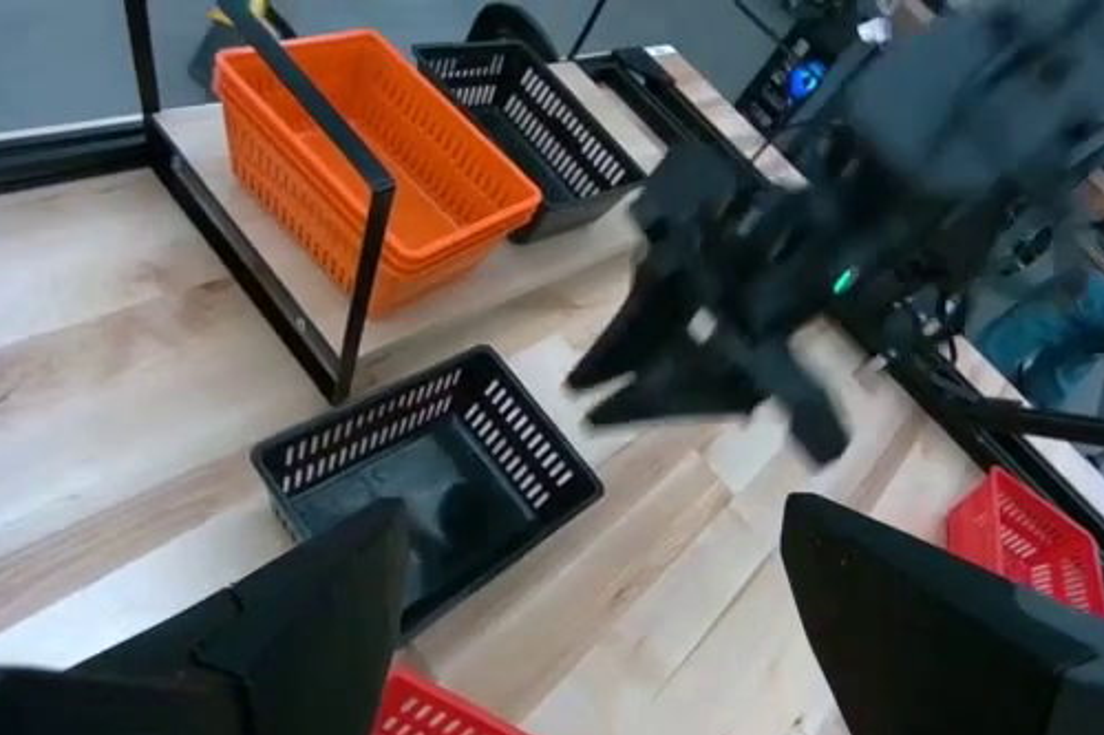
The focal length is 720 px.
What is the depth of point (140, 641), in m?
0.063
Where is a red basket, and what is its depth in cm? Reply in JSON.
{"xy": [988, 539], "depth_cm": 56.6}
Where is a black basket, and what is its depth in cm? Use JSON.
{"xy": [502, 84], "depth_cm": 55.0}
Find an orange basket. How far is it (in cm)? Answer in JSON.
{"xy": [466, 197], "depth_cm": 43.6}
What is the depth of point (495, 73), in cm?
54.4
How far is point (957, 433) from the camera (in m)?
0.705
